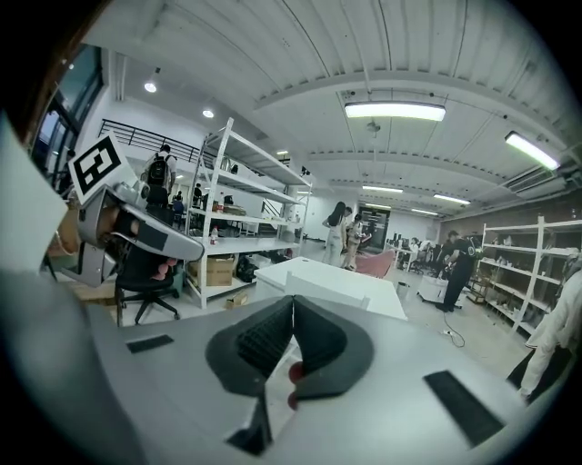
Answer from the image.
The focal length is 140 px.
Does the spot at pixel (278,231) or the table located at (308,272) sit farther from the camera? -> spot at pixel (278,231)
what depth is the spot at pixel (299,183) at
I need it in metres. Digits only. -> 2.87
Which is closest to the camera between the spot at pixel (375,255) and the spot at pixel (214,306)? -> spot at pixel (214,306)
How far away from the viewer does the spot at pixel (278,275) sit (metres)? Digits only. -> 0.78
